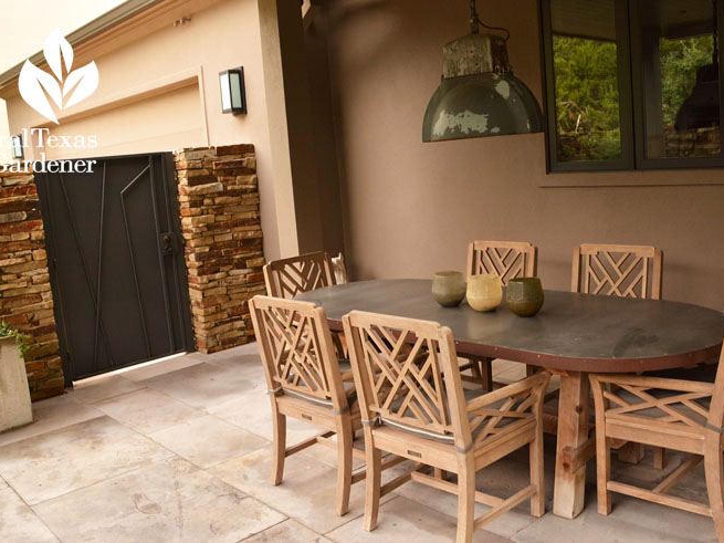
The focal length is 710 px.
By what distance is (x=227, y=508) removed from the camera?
3.41 meters

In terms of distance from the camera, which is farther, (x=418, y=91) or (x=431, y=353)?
(x=418, y=91)

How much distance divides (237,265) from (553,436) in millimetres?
3484

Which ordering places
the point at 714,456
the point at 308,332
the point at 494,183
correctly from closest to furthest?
1. the point at 714,456
2. the point at 308,332
3. the point at 494,183

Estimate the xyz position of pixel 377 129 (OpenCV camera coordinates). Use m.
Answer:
(0.14, -1.27, 6.38)

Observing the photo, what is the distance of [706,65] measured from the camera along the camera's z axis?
13.8 ft

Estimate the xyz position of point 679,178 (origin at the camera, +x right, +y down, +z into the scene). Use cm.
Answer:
(192, -56, 435)

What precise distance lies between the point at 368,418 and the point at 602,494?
1035 mm

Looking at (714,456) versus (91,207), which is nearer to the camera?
(714,456)

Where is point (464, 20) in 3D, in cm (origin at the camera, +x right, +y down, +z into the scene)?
(77, -188, 535)

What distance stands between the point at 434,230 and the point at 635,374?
291 cm

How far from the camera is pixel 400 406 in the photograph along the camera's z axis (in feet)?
9.74

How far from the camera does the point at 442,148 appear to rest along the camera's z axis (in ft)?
19.1

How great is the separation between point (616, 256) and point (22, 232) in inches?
166

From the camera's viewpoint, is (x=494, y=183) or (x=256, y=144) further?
(x=256, y=144)

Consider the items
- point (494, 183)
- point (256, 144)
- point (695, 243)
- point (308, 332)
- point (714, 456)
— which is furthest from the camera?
point (256, 144)

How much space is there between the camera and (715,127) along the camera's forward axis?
4.22 meters

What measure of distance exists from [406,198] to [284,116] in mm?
1271

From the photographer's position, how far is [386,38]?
609 centimetres

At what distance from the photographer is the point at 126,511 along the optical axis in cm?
346

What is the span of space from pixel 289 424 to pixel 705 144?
119 inches

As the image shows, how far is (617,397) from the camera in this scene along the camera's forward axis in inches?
112

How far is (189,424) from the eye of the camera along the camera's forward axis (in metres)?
4.59
